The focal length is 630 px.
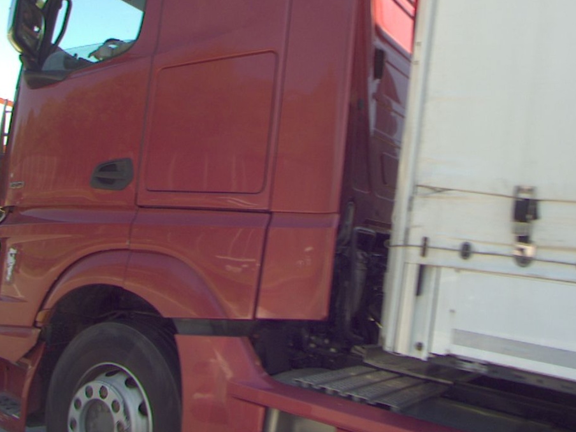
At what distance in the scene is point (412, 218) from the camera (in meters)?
2.28

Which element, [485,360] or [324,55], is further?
[485,360]

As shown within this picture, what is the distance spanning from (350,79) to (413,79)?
259mm

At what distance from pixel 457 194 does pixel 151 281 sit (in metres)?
1.49

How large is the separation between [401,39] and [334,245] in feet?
2.59

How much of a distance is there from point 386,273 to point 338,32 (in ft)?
3.14

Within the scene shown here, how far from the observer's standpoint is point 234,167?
273 cm

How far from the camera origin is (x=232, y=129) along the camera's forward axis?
2.79 m

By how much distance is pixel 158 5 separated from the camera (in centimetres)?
289

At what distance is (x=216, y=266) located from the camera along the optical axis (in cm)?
275

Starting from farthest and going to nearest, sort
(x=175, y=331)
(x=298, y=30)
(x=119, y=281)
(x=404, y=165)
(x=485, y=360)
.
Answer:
(x=485, y=360) > (x=119, y=281) > (x=175, y=331) > (x=298, y=30) > (x=404, y=165)

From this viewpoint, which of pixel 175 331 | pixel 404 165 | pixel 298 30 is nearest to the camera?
pixel 404 165

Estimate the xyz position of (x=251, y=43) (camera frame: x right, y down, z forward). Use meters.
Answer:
(-0.17, -0.77, 2.95)

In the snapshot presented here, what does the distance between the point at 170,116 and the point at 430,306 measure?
60.7 inches

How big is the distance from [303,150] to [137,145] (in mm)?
989

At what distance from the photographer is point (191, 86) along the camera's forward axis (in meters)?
2.96

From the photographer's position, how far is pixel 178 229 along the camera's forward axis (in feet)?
9.77

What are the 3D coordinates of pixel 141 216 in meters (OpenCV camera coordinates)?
(-0.71, 0.00, 3.06)

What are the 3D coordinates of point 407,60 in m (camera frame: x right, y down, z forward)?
(0.45, -0.56, 2.36)

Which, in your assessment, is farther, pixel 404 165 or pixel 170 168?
pixel 170 168

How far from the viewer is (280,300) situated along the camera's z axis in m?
2.57

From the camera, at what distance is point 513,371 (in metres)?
3.63

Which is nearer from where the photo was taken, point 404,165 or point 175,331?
point 404,165
